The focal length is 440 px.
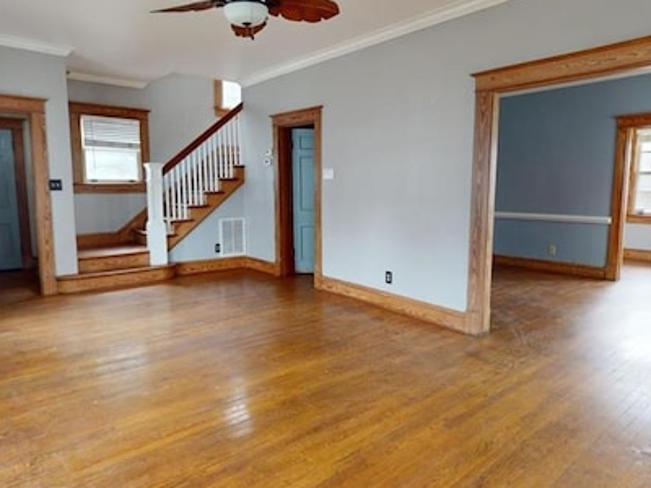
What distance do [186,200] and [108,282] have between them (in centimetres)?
151

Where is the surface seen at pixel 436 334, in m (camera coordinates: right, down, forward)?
(0.97, 0.78, 3.79)

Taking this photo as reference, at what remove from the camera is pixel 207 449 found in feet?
7.08

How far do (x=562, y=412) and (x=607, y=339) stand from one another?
1.56 meters

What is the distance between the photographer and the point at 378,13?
379 centimetres

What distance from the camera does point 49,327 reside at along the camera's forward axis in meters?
3.95

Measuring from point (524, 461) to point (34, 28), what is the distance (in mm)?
5320

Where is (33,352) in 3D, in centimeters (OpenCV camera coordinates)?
(-222, 82, 338)

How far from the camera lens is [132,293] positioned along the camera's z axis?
518 cm

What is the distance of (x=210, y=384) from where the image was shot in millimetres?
2843

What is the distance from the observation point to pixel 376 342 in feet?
11.8

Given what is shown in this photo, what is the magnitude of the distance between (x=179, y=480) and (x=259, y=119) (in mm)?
5011

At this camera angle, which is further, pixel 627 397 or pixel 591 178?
pixel 591 178

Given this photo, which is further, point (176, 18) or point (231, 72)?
point (231, 72)

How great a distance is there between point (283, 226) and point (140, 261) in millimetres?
1962

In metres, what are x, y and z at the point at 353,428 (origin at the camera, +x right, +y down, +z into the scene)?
(0.15, 0.98, 2.34)

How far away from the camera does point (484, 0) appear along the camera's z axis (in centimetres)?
340

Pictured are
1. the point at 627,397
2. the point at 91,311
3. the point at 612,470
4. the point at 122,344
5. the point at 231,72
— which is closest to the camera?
the point at 612,470

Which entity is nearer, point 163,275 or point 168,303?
point 168,303

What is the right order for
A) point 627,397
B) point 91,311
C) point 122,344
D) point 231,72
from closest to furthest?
point 627,397 < point 122,344 < point 91,311 < point 231,72

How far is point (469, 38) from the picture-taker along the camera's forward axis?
357 centimetres

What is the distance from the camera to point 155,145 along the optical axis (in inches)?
288

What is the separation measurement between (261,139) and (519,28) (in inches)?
146
